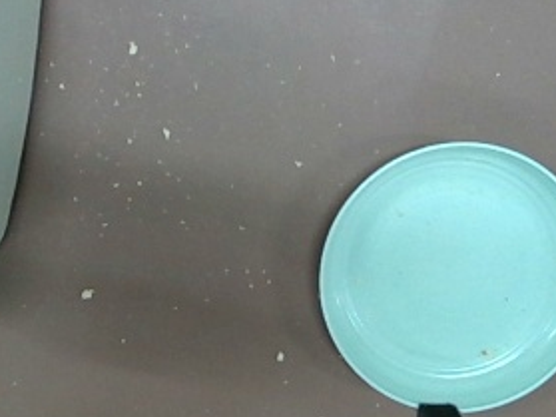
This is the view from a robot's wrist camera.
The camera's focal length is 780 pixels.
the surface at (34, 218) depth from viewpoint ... 56.6 cm
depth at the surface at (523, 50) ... 55.5 cm
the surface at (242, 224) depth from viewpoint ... 57.3 cm
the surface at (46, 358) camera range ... 58.9 cm
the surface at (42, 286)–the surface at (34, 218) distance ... 5.2 cm
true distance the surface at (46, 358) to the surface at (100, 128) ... 18.0 cm
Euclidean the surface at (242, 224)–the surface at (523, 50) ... 23.9 cm
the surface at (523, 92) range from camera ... 56.1 cm
